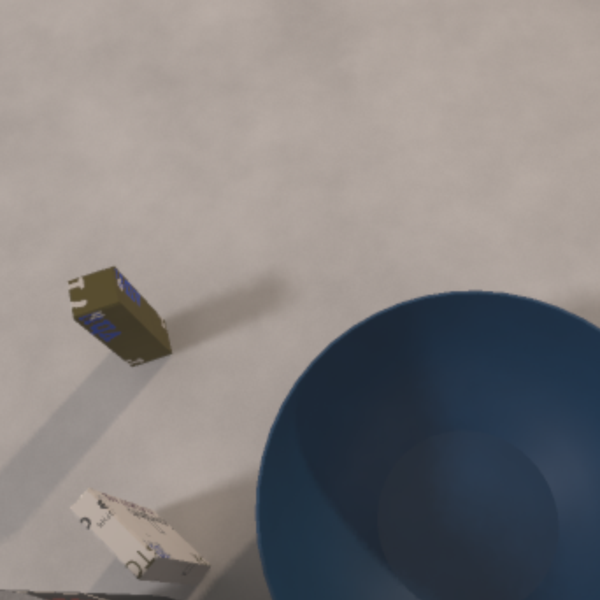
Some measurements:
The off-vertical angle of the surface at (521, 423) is 52 degrees.
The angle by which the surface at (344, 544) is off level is 44 degrees.
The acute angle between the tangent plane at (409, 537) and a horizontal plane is 0 degrees.
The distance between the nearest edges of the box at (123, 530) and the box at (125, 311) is 61 millimeters.
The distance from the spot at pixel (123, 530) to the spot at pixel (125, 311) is 79 millimeters.
